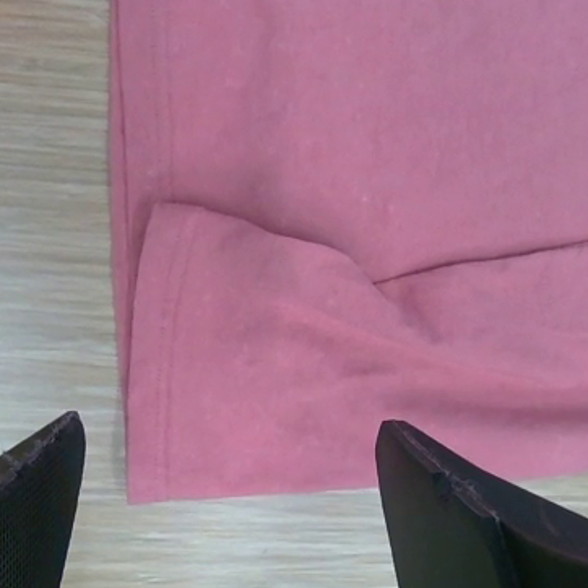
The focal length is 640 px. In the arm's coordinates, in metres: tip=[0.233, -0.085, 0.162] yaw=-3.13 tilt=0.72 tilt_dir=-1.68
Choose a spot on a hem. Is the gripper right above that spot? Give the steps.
Hem: at (148, 363)
Spot straight below the gripper: (205, 335)
Error right in the image ≈ -0.026 m
Error up in the image ≈ -0.013 m
Image right, in the arm's axes = (cos(yaw), sin(yaw)) = (cos(-3.13), sin(-3.13)) = (-1.000, -0.012)
Image up, in the arm's axes = (-sin(yaw), cos(yaw)) = (0.012, -1.000)
Move = error right * image right + error up * image up = -0.026 * (-1.000, -0.012) + (-0.013) * (0.012, -1.000) = (0.026, 0.013) m
Target = tip + move = (0.233, -0.085) + (0.026, 0.013) = (0.259, -0.072) m
Length of the move = sqrt(0.026^2 + 0.013^2) = 0.029 m
Lined up (within 0.02 m)? 0.029 >= 0.02, so no
